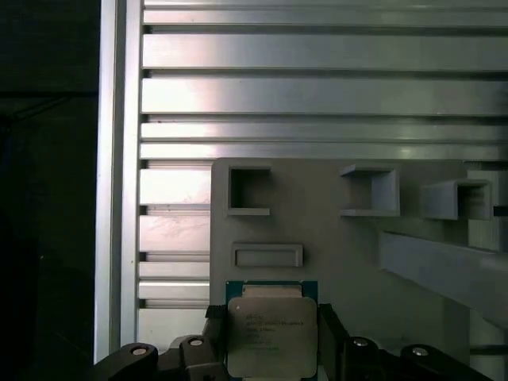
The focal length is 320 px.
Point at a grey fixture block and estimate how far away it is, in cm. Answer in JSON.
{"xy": [461, 198], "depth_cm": 24.8}
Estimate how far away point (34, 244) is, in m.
1.110
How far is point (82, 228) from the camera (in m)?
1.115
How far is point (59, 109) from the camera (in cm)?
112.8
